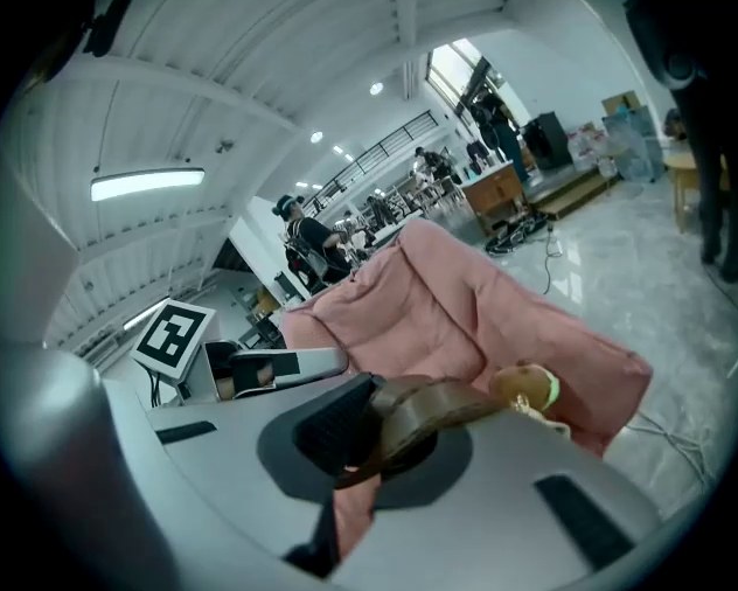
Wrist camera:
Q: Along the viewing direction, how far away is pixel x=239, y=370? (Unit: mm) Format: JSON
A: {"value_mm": 113}
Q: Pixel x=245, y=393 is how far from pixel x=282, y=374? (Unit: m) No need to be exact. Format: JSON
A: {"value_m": 0.03}
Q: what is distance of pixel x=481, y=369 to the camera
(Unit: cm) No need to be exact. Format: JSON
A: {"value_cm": 42}
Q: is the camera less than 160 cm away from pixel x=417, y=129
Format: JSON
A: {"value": false}
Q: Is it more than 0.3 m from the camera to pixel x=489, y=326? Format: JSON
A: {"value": true}
